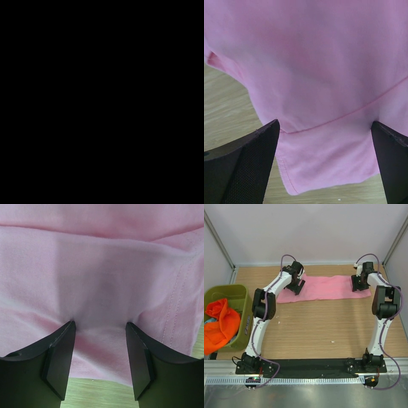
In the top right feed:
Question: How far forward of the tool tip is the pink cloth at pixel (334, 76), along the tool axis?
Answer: 2.4cm from the fingertips.

